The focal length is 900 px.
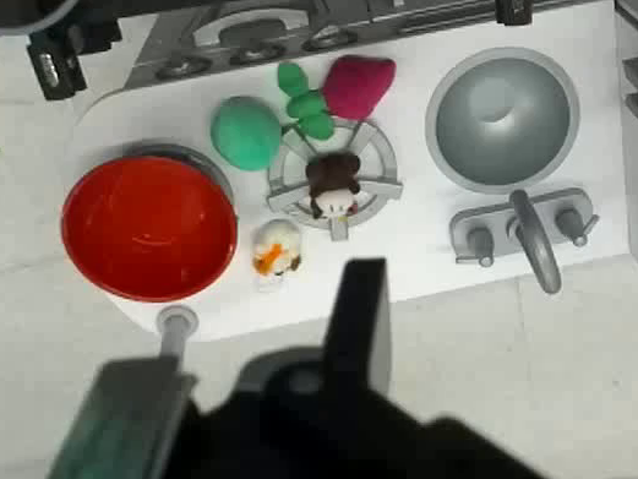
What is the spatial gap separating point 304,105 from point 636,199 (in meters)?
0.35

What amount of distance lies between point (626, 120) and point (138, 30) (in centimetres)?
71.0

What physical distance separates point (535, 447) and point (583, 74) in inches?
38.97

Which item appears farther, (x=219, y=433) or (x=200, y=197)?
(x=200, y=197)

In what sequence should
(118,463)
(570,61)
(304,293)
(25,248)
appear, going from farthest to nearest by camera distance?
(25,248)
(304,293)
(570,61)
(118,463)

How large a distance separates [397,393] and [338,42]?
0.86 metres

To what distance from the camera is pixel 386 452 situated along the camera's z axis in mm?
98

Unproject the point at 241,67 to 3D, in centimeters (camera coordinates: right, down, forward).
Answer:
(-7.2, -16.5, 88.2)

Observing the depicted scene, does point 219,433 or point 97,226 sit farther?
point 97,226

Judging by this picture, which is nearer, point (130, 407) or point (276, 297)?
point (130, 407)

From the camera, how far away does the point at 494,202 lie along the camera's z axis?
3.091ft

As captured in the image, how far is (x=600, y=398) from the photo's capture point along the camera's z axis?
162.0cm

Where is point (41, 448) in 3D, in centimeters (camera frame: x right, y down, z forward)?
(-46.7, 35.9, 167.6)

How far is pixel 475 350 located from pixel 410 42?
0.82 meters

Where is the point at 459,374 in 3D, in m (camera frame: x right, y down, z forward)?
(0.251, 0.240, 1.589)

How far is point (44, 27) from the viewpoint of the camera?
53.6 cm

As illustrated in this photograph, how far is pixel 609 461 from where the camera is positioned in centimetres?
169.9

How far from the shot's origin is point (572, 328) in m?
1.54

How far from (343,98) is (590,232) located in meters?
0.31

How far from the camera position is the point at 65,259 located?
148.7cm

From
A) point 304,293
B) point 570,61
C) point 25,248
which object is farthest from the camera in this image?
point 25,248

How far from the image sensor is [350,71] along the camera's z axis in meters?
0.85

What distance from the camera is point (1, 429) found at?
1.66 meters
